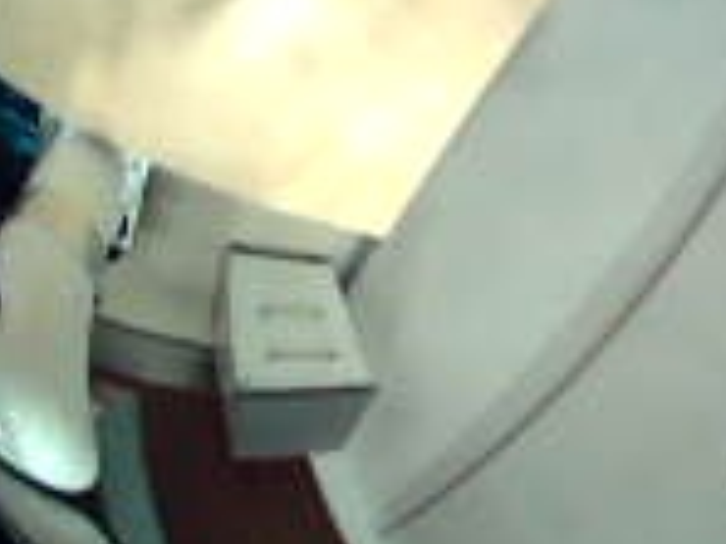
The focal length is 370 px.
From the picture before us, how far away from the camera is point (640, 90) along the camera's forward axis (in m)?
0.55

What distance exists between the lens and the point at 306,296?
1.37m

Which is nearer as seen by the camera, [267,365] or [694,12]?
[694,12]

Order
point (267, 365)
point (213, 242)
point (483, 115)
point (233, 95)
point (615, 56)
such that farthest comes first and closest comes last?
point (213, 242), point (267, 365), point (483, 115), point (615, 56), point (233, 95)

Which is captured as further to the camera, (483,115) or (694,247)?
(483,115)

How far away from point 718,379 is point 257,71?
791mm

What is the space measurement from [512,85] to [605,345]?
0.72m

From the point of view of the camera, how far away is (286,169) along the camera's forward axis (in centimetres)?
38.7

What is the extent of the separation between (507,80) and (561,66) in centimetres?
19.0

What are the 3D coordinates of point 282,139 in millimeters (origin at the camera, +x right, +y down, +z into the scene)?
(-84, -120, 361)

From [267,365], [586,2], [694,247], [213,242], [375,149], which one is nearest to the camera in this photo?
[375,149]

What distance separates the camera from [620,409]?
630mm

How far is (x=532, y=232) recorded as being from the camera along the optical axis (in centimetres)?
82.0

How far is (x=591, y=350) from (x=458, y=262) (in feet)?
1.44

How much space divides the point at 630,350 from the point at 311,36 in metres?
0.73

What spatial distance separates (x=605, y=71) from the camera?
0.62 meters

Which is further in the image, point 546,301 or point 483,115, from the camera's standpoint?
point 483,115

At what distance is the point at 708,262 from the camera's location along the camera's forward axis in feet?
1.53

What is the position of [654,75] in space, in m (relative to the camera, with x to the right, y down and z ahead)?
(0.588, -0.369, 0.515)

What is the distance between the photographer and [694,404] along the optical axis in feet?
1.65

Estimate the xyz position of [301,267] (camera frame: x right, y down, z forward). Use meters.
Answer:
(-0.223, -0.012, 1.471)

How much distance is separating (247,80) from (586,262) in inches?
27.65

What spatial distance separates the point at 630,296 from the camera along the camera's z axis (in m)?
0.62
